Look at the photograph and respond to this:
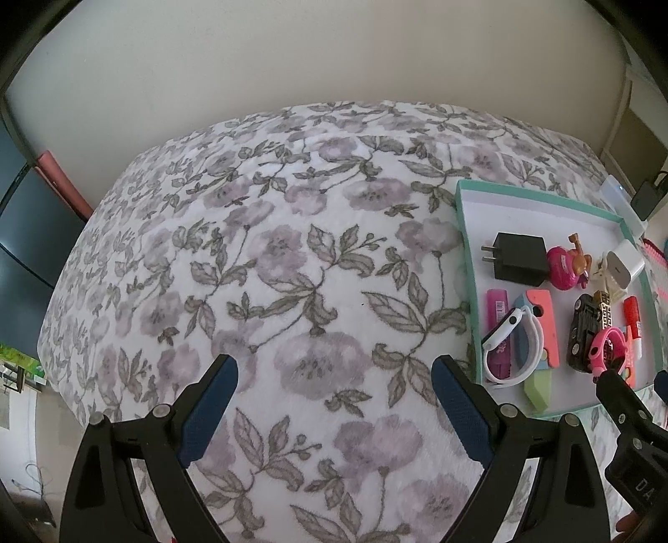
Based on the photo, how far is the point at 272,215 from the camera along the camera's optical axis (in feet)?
0.955

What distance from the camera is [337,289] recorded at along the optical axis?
0.761ft

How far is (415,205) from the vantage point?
0.261 m

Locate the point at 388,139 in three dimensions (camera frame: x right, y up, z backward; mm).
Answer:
(75, 202, -304)

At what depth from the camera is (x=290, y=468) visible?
16.5cm

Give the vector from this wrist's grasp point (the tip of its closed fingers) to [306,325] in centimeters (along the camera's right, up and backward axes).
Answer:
(-2.3, 0.1, -9.1)

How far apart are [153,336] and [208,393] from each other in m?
0.235

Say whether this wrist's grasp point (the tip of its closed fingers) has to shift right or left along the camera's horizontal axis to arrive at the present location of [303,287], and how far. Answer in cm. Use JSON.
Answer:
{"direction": "left", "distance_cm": 2.7}

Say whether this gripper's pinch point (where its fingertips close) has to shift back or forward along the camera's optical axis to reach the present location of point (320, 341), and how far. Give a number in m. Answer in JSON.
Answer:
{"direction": "forward", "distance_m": 0.082}

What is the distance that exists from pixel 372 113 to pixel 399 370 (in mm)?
413

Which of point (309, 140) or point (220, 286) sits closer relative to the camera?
point (220, 286)

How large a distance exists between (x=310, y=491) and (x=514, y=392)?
18.2 cm

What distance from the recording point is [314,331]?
0.713 feet

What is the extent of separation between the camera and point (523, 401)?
15.1 cm

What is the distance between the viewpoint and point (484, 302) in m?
0.197

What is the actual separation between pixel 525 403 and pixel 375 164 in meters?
0.311

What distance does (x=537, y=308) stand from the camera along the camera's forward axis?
167mm

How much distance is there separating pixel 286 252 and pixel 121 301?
0.882ft

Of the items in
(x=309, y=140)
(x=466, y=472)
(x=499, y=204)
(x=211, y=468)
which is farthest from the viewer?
(x=309, y=140)

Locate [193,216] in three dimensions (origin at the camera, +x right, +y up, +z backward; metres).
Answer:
(-0.200, 0.100, -0.320)

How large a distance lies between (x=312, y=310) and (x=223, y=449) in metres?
0.153

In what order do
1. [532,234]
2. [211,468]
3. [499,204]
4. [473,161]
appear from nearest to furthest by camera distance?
1. [211,468]
2. [532,234]
3. [499,204]
4. [473,161]

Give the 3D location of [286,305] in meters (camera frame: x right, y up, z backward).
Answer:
(-0.043, -0.017, -0.233)

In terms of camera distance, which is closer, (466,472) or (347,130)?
(466,472)

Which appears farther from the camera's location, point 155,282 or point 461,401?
point 155,282

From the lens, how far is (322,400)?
189mm

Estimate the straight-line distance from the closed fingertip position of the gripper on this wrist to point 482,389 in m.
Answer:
0.077
